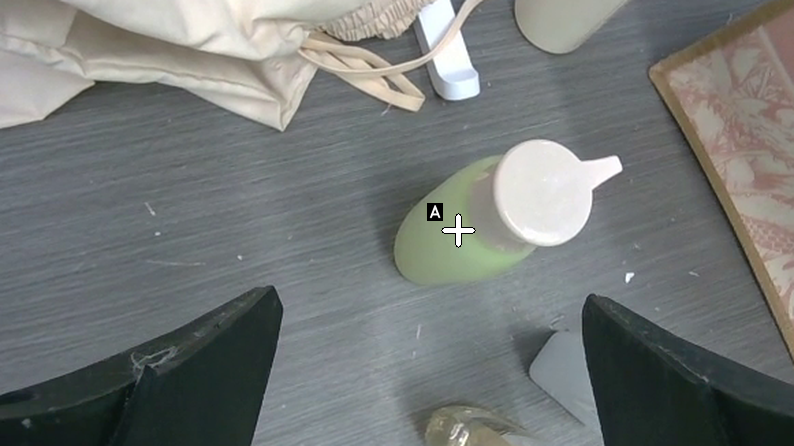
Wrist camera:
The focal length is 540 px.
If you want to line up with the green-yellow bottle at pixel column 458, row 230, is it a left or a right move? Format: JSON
{"result": "right"}
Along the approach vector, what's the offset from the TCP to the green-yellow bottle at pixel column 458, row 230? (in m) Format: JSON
{"result_m": 0.099}
